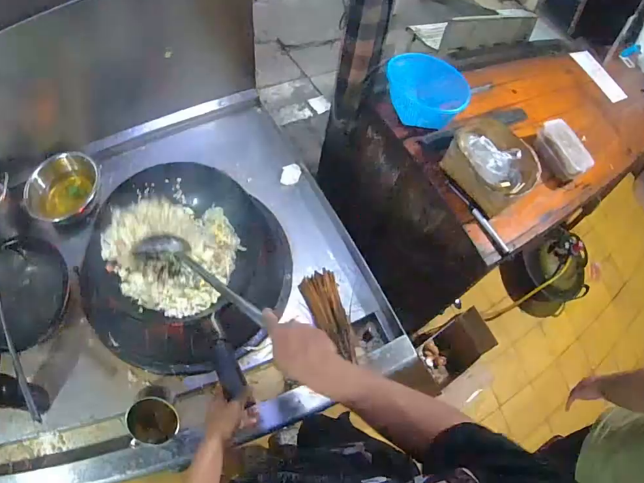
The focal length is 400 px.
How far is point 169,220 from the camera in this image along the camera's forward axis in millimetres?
844

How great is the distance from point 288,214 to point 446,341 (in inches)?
35.20

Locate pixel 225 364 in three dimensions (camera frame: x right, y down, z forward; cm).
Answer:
(-15.8, 21.3, 65.6)

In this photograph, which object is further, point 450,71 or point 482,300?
point 482,300

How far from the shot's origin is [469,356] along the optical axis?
147.9cm

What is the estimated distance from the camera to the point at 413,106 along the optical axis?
98.7 centimetres

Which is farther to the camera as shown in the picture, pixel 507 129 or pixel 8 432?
pixel 507 129

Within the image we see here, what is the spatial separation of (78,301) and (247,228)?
436mm

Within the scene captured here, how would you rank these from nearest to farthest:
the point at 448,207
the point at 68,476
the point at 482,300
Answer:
the point at 68,476, the point at 448,207, the point at 482,300

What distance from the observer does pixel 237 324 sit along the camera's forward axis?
2.657 feet

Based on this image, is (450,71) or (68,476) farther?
(450,71)

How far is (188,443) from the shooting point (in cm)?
65.2

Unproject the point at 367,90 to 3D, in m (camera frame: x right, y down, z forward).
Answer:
(0.131, -0.379, 0.980)

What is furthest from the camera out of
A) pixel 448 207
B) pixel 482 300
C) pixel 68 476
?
pixel 482 300

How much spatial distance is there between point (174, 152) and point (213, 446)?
2.555 ft

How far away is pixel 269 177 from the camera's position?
1.018 m

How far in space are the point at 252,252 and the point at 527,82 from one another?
106.3 cm

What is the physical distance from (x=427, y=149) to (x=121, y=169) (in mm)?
796

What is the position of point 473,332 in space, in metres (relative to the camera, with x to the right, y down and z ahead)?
(0.584, 0.335, 1.419)

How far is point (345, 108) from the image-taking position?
1064 mm

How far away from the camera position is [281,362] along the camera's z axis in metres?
0.530

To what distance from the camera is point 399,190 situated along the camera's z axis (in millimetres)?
1026

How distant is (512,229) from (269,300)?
1.939 ft
